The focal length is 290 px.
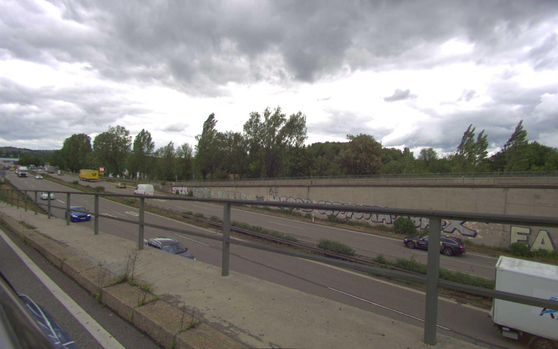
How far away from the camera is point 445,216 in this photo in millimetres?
29547

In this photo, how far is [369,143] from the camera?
149ft

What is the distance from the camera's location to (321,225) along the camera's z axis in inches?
1428

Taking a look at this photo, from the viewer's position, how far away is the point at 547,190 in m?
24.6

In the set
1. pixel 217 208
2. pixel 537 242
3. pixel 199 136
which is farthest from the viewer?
pixel 199 136

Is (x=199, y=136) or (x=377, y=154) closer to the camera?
(x=377, y=154)

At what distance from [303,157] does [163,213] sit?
85.5ft

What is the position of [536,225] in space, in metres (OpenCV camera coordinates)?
(22.57, 4.34, 24.95)

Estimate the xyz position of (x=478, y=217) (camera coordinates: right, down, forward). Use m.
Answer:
(19.48, 4.07, 27.75)

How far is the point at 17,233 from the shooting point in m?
7.98

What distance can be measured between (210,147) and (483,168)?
51.1m

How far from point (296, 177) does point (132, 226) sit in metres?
30.7

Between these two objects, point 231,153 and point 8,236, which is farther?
point 231,153

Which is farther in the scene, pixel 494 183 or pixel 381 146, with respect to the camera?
pixel 381 146

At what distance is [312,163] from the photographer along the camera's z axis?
54.0 meters

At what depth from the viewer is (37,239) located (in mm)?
6722

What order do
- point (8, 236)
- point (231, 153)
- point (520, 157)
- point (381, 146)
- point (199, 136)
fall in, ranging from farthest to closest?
point (199, 136), point (231, 153), point (381, 146), point (520, 157), point (8, 236)

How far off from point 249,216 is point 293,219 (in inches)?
254

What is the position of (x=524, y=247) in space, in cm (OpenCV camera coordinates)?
(2134, 612, 2476)

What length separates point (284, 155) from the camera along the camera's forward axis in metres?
65.0

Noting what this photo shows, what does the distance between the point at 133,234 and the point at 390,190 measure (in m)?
27.7

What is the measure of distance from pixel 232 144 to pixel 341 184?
2757 cm

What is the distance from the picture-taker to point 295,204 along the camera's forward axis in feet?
139
